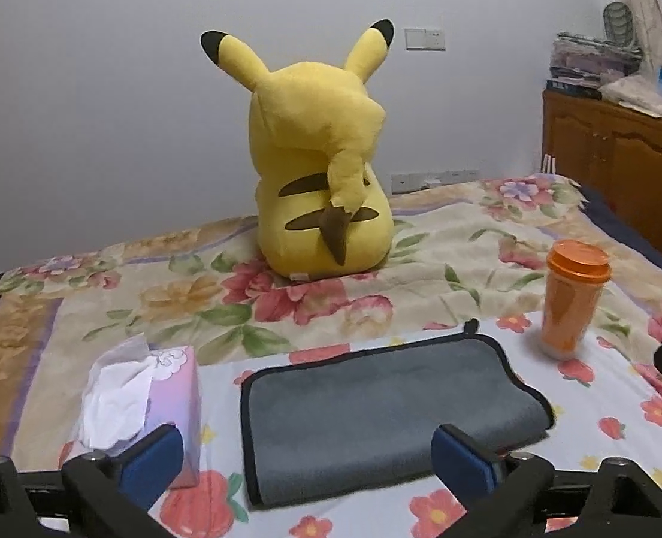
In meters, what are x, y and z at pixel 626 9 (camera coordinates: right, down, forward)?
(1.351, -1.247, 1.449)

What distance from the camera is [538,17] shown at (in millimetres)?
1612

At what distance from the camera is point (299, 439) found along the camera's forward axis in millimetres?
394

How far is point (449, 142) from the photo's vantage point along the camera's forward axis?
181.2 cm

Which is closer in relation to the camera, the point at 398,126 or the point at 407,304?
the point at 407,304

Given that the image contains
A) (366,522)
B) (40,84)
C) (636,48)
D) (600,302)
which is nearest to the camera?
(366,522)

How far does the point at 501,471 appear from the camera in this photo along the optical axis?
101 millimetres

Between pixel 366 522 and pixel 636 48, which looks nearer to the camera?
pixel 366 522

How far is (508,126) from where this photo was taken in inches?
71.97

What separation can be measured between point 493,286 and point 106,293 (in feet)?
2.24

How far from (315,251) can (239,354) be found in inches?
8.50

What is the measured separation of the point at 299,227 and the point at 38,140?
1.34 meters

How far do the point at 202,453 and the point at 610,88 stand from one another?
1816 millimetres

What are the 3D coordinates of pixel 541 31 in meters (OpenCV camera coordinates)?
(0.948, -1.102, 1.645)

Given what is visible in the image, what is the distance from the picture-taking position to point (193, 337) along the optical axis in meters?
0.63

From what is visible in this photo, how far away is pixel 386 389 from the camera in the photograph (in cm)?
46.0

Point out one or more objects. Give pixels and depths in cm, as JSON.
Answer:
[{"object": "yellow plush toy", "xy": [324, 177], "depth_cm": 70.0}, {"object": "grey towel", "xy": [384, 410], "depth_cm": 42.5}, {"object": "orange lidded cup", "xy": [573, 299], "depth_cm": 46.1}, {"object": "tissue box", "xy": [150, 404], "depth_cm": 37.7}]

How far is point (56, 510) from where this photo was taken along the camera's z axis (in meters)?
0.08
